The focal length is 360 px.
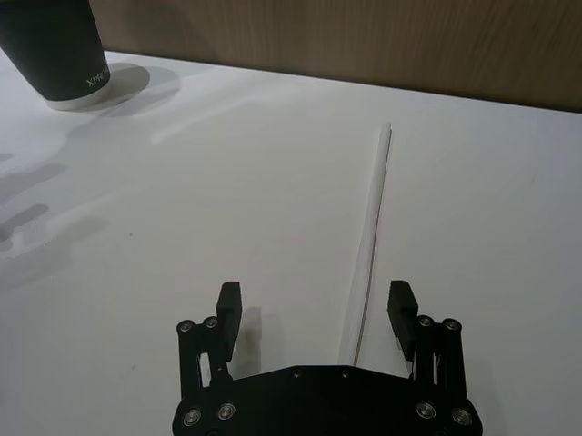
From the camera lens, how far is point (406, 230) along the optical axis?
0.752 feet

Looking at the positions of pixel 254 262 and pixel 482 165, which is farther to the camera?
pixel 482 165

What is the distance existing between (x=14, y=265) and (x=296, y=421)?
20.6cm

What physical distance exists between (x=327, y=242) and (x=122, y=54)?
1.106 ft

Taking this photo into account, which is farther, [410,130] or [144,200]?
[410,130]

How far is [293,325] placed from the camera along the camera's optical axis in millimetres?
187

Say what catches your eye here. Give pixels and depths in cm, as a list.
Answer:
- straw (369,236): 22.6 cm

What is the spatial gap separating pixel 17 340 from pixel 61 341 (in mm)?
23

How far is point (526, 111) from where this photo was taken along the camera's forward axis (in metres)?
0.310

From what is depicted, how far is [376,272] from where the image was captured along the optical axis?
209 mm

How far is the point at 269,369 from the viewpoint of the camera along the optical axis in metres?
0.173

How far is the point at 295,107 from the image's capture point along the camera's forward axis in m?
0.320

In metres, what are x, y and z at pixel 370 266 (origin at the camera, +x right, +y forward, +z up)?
(0.046, 0.211, -0.029)

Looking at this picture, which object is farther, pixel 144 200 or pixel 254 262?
pixel 144 200

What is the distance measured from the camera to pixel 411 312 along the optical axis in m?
0.157

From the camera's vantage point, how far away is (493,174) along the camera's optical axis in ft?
0.858

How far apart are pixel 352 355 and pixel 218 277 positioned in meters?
0.086

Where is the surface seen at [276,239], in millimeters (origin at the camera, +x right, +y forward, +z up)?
(-10, 225, -13)
